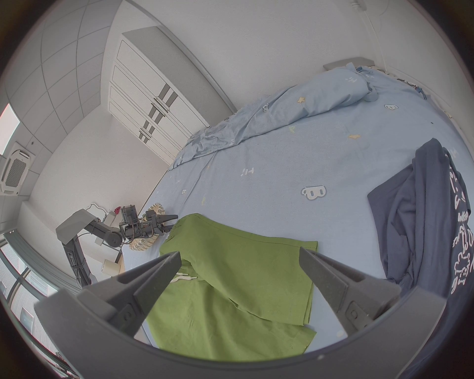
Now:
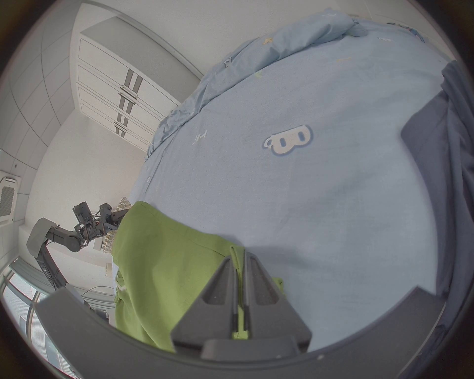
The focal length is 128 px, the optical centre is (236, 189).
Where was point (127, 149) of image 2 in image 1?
[147, 155]
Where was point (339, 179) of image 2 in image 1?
[335, 215]
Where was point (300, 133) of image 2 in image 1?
[320, 190]
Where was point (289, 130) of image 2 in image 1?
[315, 186]
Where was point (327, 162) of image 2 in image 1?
[331, 207]
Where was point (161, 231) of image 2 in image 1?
[225, 236]
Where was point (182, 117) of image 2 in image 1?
[218, 143]
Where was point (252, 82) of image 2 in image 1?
[288, 135]
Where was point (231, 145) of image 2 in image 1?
[279, 187]
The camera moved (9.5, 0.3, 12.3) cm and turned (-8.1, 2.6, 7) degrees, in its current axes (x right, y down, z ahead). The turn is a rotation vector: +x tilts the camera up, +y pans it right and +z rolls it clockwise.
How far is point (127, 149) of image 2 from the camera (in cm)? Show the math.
Match in image 1: (147, 155)
Lens distortion: too large to triangulate
Depth ~ 181.7 cm
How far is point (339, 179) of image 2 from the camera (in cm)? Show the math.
Match in image 1: (335, 215)
Lens distortion: too large to triangulate
Depth ~ 7.7 cm
